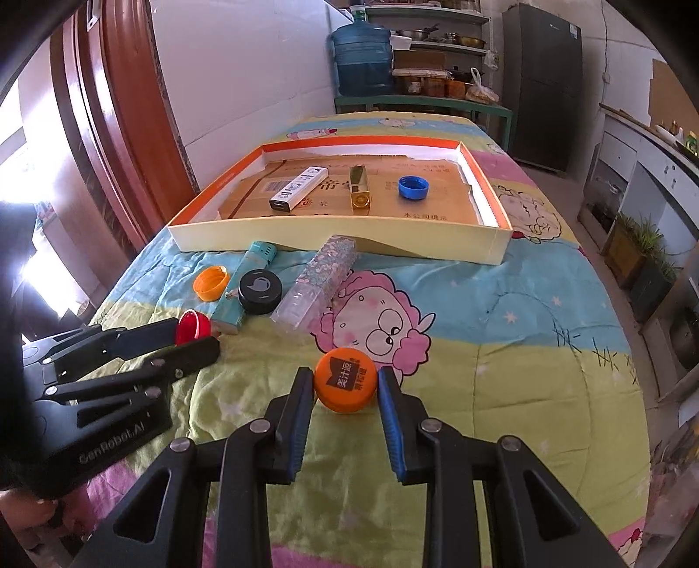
**To drag a selection box from the center of the blue cap at (413, 188) to the center of the orange cap at (345, 379) in top-origin pixel coordinates, would the y displacement be positive or negative?**
positive

**Using pixel coordinates with the origin at the top-left corner, does the blue cap at (413, 188) have a smaller x value than the black lid?**
no

**Starting above the blue cap at (413, 188), does the gripper need to move left in the image to reach the black lid?**
yes

**Suppose a leash fixed at the camera lets a toy go as far as the orange cap at (345, 379) at most. Could the toy get to the blue cap at (413, 188)?**
no

**Would the orange cap at (345, 379) need a longer hook than the blue cap at (413, 188) to pull it in to the camera?**
no

